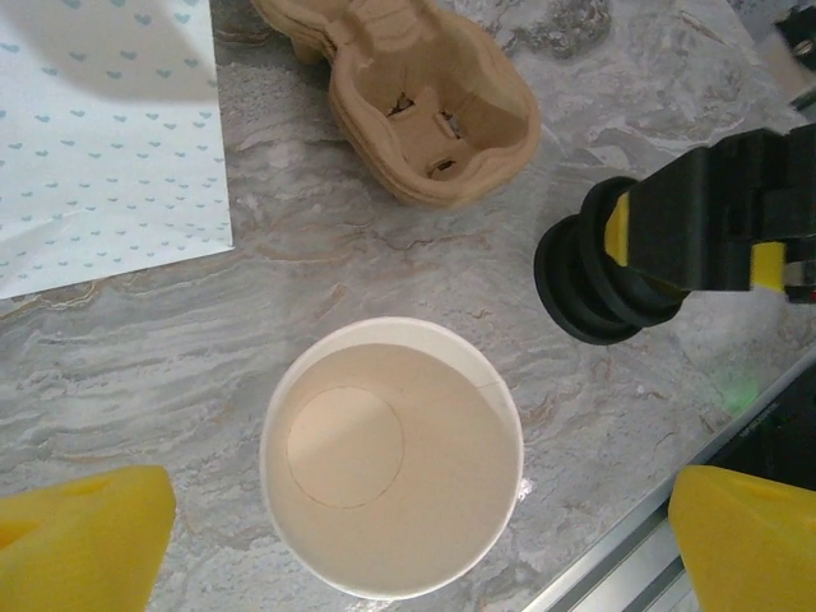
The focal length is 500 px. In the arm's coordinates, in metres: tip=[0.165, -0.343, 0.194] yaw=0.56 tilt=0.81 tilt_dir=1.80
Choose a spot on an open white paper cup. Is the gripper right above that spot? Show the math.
Open white paper cup: pixel (393, 457)
Going straight down, the gripper lands at: (312, 475)
Error right in the image ≈ 0.041 m
Error up in the image ≈ 0.009 m
Image right, in the arm's axes = (cos(yaw), sin(yaw)) = (cos(0.56), sin(0.56)) = (0.847, 0.531)
Image up, in the arm's axes = (-sin(yaw), cos(yaw)) = (-0.531, 0.847)
Move = error right × image right + error up × image up = 0.041 × (0.847, 0.531) + 0.009 × (-0.531, 0.847) = (0.030, 0.029) m
Target = tip + move = (0.165, -0.343) + (0.030, 0.029) = (0.195, -0.314) m
Distance to move = √(0.030² + 0.029²) = 0.042 m
Lined up (within 0.02 m)? 0.042 ≥ 0.02, so no
